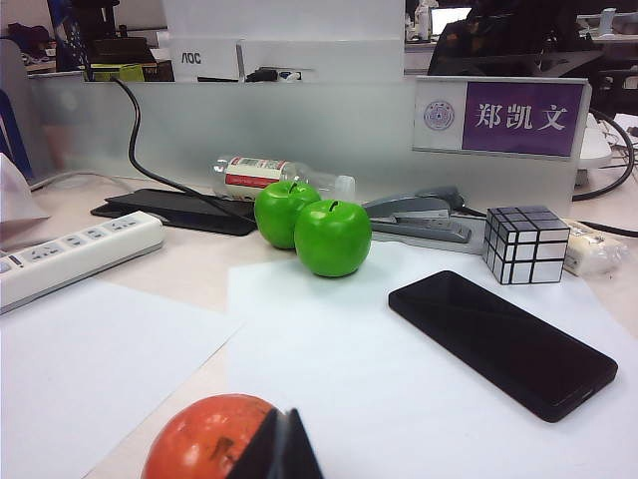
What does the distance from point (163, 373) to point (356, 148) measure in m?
0.391

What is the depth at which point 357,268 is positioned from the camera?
1.584 feet

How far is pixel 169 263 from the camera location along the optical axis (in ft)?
1.692

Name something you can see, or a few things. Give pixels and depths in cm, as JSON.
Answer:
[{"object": "black phone", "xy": [500, 342], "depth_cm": 34.8}]

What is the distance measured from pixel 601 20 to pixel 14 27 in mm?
4501

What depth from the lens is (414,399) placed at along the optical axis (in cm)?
31.6

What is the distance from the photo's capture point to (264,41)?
777 millimetres

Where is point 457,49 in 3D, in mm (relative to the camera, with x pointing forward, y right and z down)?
(2628, 762, -1088)

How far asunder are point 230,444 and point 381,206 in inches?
15.04

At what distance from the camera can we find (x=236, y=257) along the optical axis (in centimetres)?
52.0

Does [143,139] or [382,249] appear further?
[143,139]

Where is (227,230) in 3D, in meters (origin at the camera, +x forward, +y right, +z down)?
(0.580, -0.124, -0.010)

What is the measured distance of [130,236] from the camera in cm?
51.8

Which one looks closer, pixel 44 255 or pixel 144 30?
pixel 44 255

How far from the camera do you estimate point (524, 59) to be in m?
0.737

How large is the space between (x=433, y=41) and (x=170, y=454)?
12.971 ft

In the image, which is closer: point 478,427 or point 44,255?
point 478,427

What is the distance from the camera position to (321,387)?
13.02 inches
